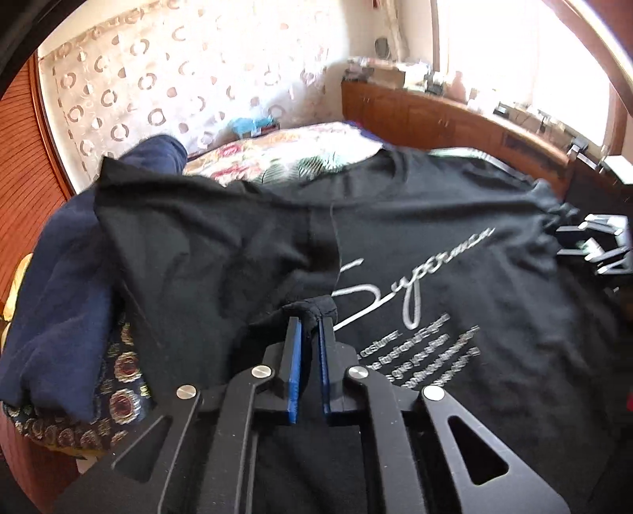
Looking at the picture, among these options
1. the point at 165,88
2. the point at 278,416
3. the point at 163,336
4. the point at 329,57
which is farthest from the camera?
the point at 329,57

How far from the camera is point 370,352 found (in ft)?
0.459

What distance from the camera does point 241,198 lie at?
0.218m

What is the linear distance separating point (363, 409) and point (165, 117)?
6.555ft

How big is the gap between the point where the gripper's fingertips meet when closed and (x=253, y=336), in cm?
3.7

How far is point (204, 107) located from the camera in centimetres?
142.0

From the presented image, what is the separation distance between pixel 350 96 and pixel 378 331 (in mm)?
2205

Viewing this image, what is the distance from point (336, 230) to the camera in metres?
0.211

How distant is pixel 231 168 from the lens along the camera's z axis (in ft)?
3.153

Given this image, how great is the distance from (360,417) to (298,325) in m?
0.052

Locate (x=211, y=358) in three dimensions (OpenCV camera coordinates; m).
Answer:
(-0.057, 0.053, 0.126)

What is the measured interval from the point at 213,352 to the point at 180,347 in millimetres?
21

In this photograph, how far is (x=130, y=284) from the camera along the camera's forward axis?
0.124 meters

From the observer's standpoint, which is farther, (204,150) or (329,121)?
(329,121)

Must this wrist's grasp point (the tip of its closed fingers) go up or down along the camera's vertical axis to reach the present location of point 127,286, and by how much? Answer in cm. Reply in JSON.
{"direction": "up", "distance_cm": 2.2}

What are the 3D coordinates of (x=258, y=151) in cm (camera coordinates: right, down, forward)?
(-25.1, -55.6, 107.1)

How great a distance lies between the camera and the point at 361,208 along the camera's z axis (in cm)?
24.0

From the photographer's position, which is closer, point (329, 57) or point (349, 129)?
point (349, 129)

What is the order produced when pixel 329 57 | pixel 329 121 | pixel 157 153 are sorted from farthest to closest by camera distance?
pixel 329 121
pixel 329 57
pixel 157 153

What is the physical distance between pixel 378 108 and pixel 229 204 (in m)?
1.861

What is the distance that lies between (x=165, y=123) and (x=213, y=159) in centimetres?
84.6

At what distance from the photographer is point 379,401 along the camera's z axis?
61mm

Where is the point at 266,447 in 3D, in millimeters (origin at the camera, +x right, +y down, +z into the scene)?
(-24, 97, 105)

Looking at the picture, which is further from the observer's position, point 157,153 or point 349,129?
point 349,129

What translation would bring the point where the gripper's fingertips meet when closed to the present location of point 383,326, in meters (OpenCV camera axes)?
(0.048, 0.004, 0.021)

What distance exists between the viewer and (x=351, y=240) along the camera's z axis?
0.681ft

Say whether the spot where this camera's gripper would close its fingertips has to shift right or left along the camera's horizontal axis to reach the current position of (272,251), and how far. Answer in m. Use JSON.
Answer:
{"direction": "left", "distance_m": 0.029}
